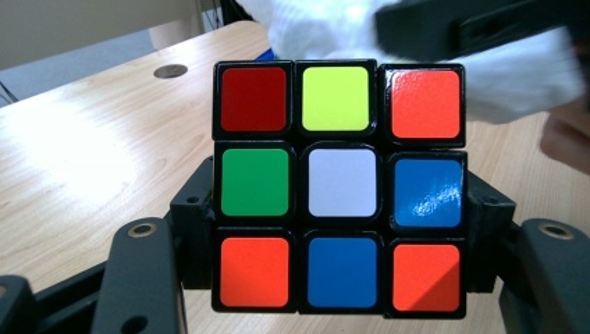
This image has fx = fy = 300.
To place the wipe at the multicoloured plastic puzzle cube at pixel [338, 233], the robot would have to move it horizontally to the left in the image.
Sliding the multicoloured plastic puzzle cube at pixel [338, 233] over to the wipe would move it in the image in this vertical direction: up.
